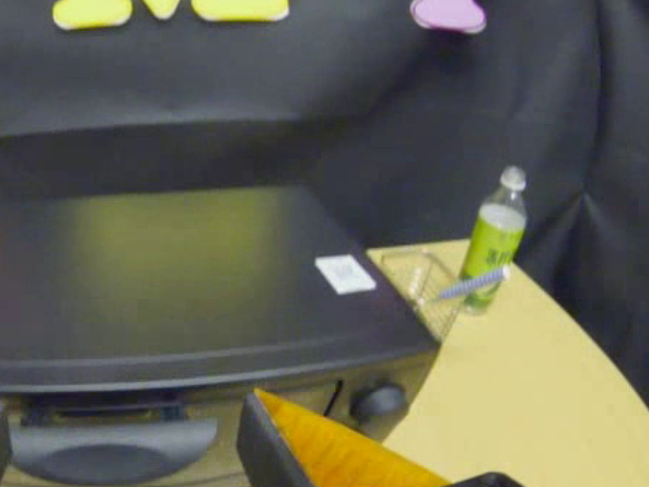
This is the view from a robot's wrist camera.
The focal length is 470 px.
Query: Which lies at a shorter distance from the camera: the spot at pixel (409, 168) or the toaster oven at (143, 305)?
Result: the toaster oven at (143, 305)
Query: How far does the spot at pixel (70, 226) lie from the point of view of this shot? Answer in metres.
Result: about 0.311 metres
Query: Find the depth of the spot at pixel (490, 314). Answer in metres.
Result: about 0.569 metres
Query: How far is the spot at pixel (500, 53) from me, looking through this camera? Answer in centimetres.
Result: about 83.6 centimetres
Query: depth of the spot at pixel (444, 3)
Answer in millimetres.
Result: about 744 millimetres
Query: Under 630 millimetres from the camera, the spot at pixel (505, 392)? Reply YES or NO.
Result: YES
